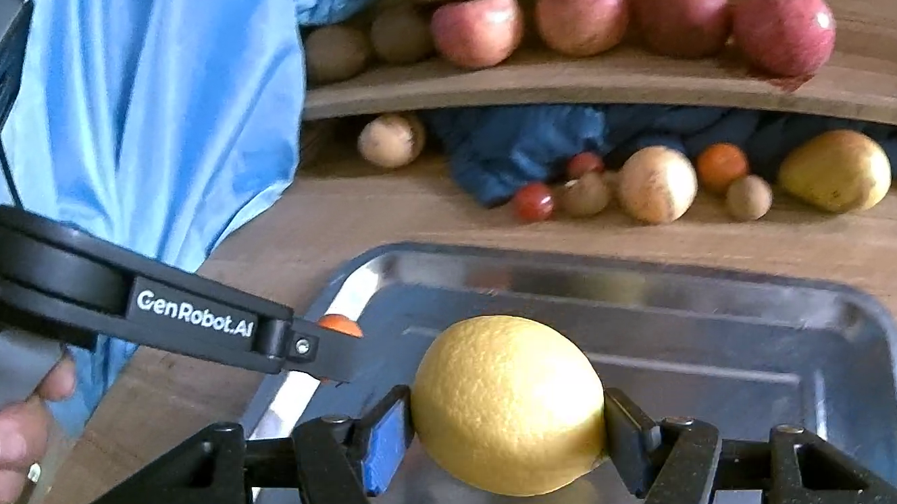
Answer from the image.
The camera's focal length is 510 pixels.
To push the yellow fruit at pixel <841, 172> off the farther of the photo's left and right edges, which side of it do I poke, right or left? right
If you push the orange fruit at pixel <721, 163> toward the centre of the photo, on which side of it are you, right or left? right
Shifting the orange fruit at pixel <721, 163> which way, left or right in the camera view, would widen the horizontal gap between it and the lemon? right
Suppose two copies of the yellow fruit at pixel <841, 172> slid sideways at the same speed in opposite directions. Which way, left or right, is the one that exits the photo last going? left
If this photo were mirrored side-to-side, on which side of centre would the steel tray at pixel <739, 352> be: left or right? left
